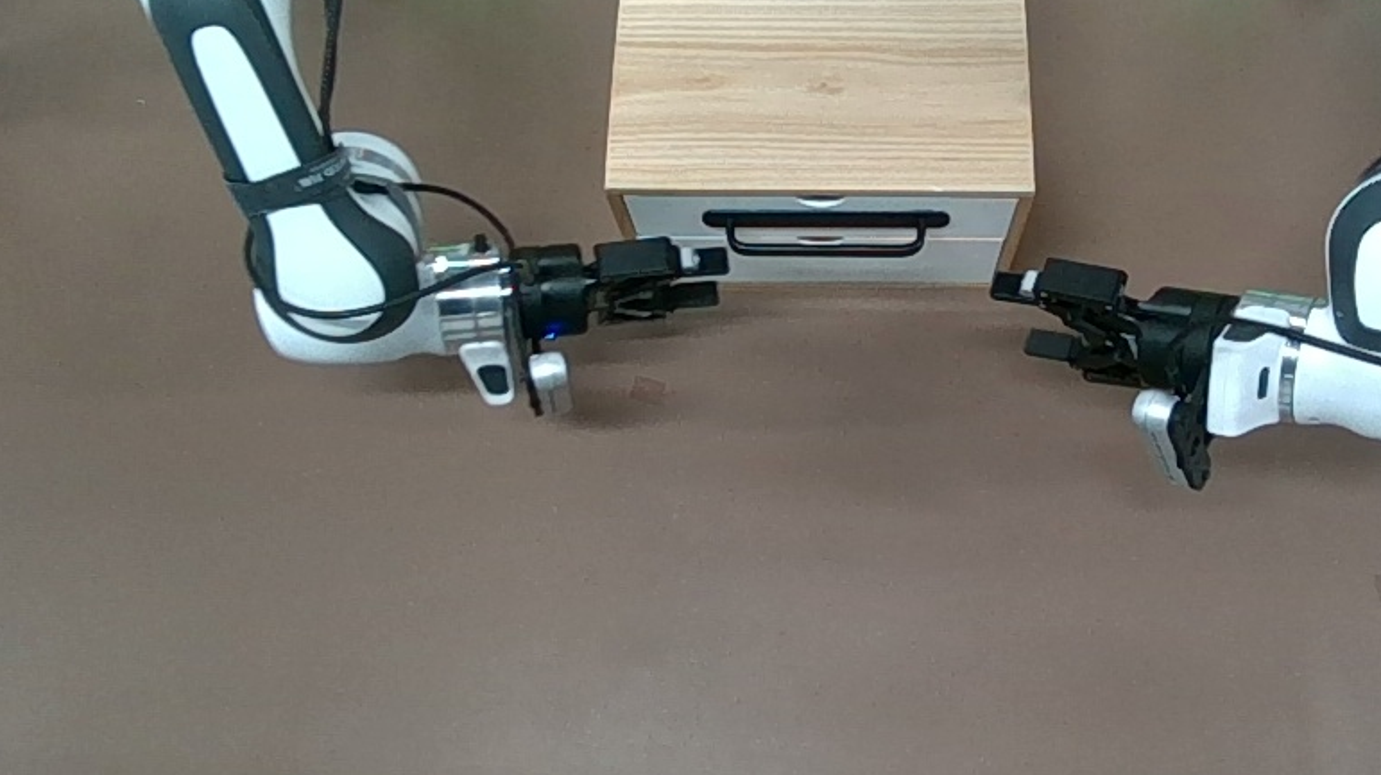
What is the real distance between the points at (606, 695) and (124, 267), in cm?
64.7
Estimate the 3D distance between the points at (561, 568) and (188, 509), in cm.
35.0
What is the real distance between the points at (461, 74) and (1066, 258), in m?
0.657
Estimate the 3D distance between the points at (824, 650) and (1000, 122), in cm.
48.0
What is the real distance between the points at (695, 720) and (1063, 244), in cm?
57.3
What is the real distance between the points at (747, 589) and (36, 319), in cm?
74.5
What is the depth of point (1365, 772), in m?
0.996
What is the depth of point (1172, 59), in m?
1.228
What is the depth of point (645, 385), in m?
1.113
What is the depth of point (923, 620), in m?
1.042
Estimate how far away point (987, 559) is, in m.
1.061
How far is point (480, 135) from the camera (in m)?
1.199
